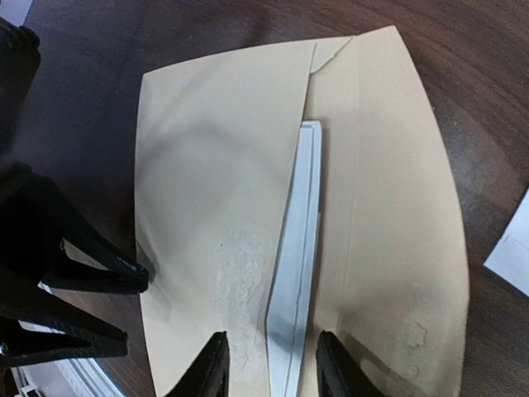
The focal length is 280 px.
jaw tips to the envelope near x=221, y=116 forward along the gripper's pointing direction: 2.2 inches
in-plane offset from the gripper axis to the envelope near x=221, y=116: left by 0.9 inches / up by 2.8 inches
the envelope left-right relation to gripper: left
